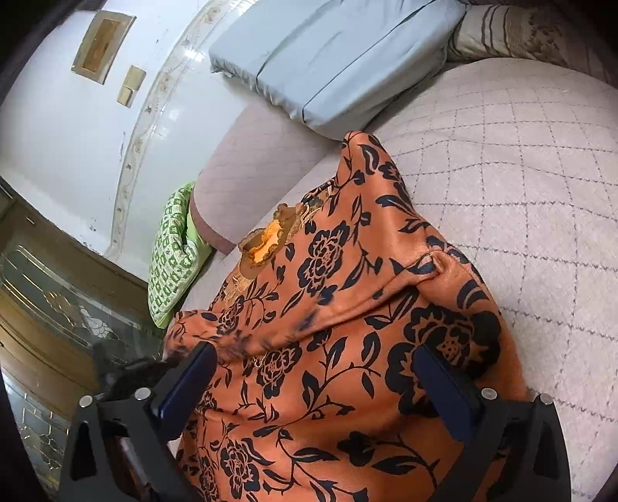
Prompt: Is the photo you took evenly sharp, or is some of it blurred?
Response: Most of it is fairly clear, but part of your gripper on the left looks blurred.

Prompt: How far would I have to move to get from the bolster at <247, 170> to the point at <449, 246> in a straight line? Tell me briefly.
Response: I'd say 50.0 centimeters.

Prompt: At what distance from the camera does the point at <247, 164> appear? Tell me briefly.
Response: 50.1 centimeters.

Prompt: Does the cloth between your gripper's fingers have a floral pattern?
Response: Yes, it does.

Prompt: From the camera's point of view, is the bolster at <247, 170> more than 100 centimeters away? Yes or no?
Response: No.

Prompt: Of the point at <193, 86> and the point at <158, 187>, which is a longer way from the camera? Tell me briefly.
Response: Looks like the point at <158, 187>.

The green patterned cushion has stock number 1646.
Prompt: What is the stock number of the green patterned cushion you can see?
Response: 1646

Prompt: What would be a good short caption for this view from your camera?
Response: Gripper over orange floral fabric on a sofa

